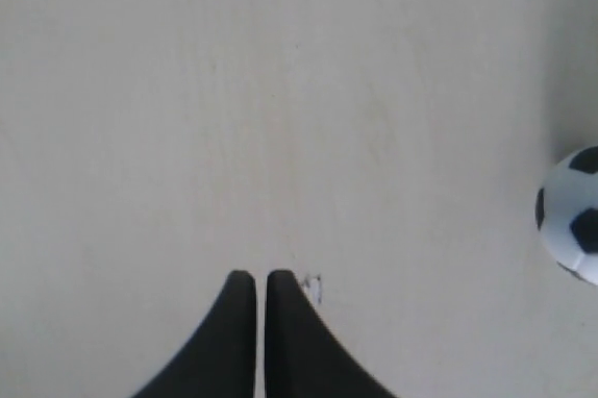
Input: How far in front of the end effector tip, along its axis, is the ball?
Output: About 0.2in, forward only.
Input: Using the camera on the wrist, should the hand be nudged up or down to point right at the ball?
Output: The answer is up.
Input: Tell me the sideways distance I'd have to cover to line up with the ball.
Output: My estimate is 2.7in right.
